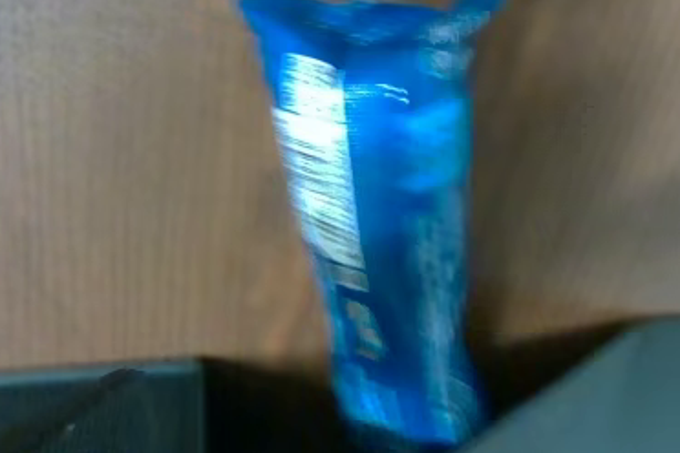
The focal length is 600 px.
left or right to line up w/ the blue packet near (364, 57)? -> left
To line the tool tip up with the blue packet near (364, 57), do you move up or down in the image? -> up
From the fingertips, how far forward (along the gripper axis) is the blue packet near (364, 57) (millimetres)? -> 51
